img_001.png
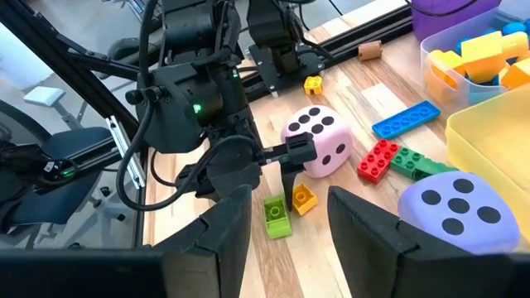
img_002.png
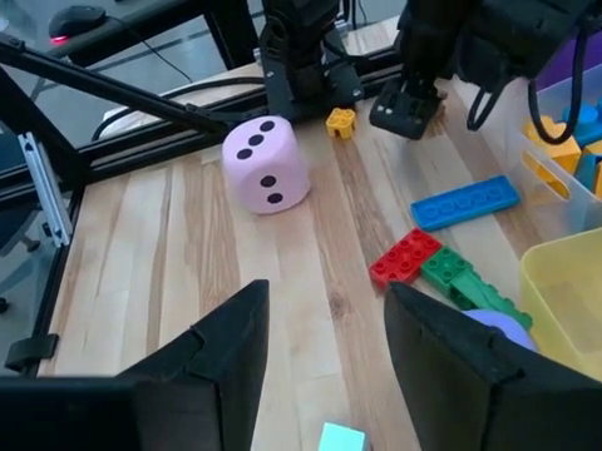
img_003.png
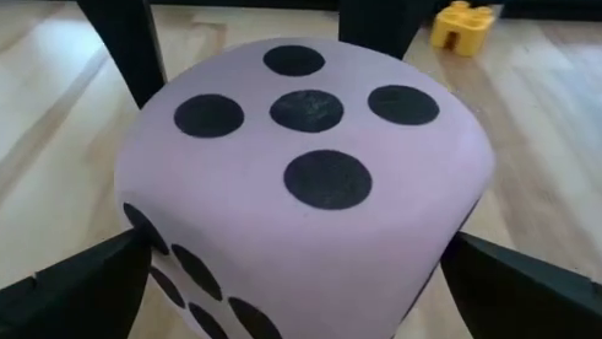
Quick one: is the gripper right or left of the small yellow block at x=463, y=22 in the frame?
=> Left.
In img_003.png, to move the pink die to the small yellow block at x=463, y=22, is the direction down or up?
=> Up.
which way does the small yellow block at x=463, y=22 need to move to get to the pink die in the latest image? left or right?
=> Left.
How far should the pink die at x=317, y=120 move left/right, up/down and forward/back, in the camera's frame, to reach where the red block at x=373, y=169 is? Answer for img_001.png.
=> Right 77 millimeters; down 68 millimeters; back 3 millimeters.
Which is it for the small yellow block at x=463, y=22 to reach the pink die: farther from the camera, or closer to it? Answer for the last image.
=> Closer.
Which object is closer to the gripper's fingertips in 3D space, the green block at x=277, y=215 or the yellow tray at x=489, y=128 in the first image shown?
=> The green block.
